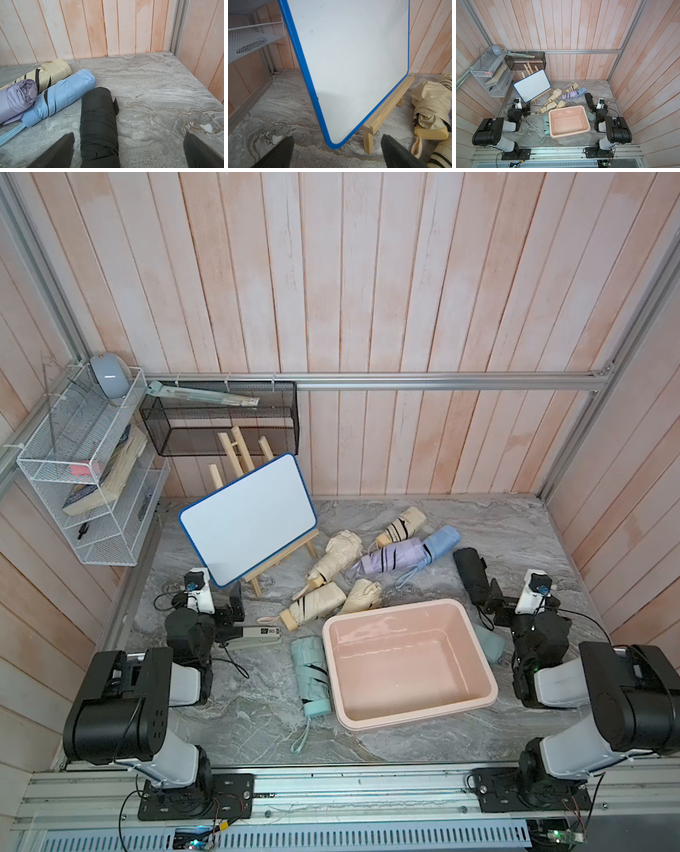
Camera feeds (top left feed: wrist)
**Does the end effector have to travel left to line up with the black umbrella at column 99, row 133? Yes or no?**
yes

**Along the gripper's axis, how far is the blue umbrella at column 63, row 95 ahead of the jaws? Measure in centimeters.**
Looks like 14.3 cm.

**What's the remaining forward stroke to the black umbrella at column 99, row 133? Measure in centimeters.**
About 6.8 cm.

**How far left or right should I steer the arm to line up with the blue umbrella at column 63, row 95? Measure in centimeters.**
I'd say 14.2 cm left.

